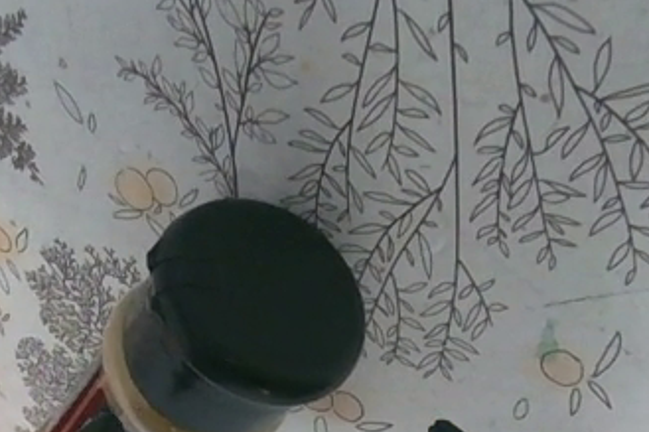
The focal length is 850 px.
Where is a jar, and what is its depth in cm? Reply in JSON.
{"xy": [231, 342], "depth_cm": 13.9}
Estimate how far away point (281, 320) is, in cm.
14.5
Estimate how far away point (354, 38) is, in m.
0.137
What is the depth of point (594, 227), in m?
0.138
